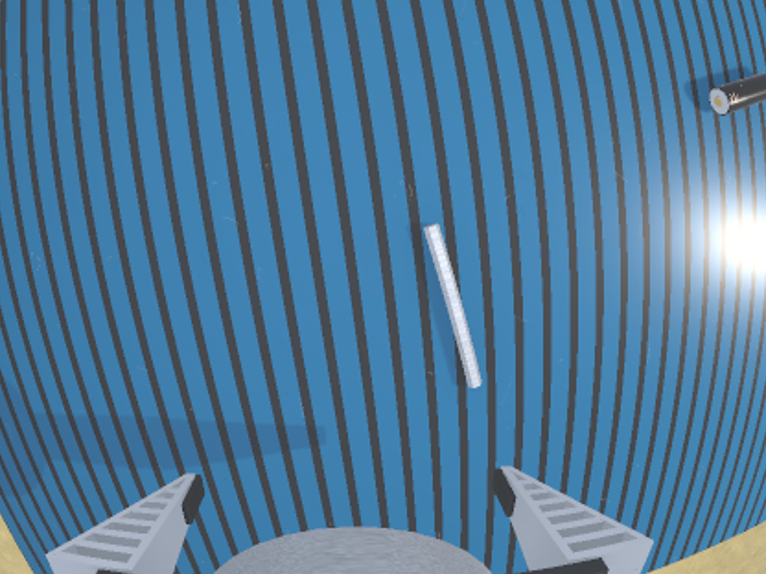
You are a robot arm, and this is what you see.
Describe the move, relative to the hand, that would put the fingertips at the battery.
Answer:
Right 18.9 cm / up 16.7 cm / forward 2.9 cm
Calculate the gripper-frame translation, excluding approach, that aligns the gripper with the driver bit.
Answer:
Right 4.2 cm / up 5.7 cm
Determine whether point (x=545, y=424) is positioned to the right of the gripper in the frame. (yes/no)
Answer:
Yes
